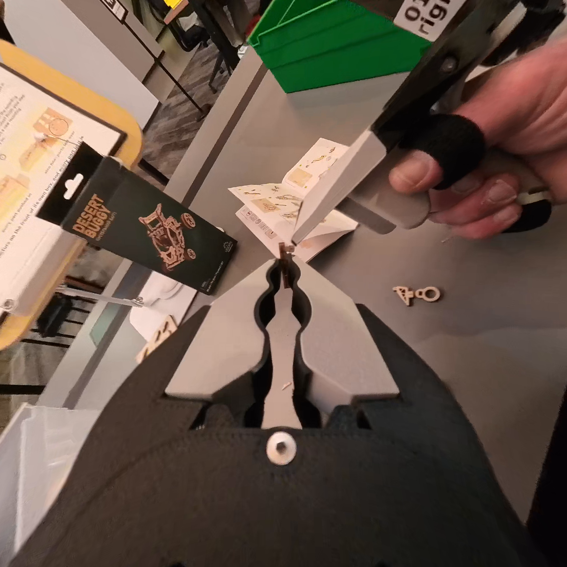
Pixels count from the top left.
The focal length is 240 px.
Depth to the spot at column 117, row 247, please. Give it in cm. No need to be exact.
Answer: 28cm
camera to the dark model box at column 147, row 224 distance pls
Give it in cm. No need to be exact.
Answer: 29cm
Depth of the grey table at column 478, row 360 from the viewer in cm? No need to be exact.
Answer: 17cm
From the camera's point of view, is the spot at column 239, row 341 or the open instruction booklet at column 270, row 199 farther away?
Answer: the open instruction booklet at column 270, row 199
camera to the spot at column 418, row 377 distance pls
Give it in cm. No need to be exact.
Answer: 7cm
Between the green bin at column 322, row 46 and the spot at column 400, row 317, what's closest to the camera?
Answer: the spot at column 400, row 317
